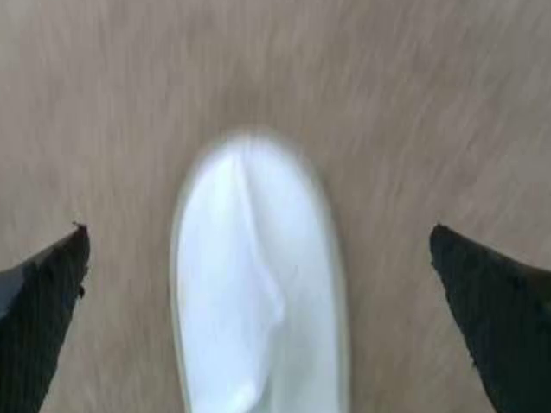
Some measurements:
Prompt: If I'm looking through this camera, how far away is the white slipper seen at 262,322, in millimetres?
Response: It's roughly 213 millimetres from the lens.

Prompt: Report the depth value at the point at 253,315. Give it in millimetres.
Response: Depth: 215 millimetres.

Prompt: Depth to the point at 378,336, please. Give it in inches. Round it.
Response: Depth: 9 inches.

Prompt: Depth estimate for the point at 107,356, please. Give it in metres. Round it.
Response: It's about 0.26 metres away.

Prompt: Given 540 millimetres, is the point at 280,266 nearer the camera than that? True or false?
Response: true

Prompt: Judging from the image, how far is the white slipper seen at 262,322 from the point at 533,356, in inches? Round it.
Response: Approximately 5 inches.

